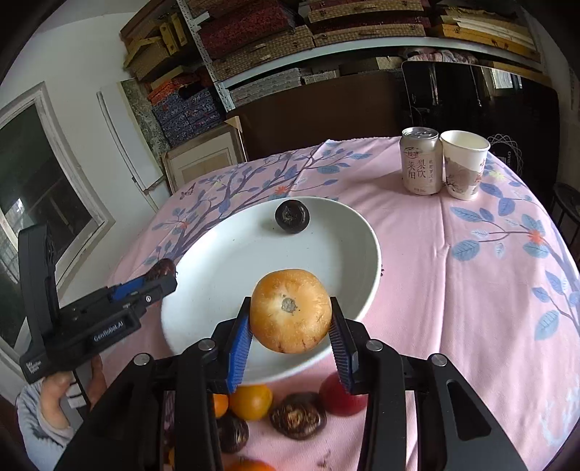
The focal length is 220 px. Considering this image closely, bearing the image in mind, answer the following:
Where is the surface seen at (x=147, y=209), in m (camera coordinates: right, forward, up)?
(-0.972, 1.267, 0.256)

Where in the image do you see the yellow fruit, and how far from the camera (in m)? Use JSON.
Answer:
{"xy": [291, 311], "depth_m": 0.097}

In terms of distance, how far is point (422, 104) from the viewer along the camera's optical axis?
0.684 metres

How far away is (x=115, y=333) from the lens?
0.108 metres

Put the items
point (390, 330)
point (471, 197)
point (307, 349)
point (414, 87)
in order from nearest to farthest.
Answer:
point (307, 349), point (390, 330), point (471, 197), point (414, 87)

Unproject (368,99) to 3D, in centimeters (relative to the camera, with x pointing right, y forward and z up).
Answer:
(35.0, 81.1, 67.4)

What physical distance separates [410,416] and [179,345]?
21.9 centimetres

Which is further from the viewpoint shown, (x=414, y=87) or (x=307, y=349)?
(x=414, y=87)

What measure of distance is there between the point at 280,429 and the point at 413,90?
108.7 cm

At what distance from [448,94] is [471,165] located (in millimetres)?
800

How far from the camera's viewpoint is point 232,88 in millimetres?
985

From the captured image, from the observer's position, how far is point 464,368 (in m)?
0.118

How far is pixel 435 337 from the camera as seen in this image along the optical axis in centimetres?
15.1

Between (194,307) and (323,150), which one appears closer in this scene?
(194,307)

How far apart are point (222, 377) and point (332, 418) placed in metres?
0.129

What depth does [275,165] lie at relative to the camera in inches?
19.58

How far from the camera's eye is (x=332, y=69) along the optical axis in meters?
0.888

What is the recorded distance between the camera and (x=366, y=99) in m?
0.815
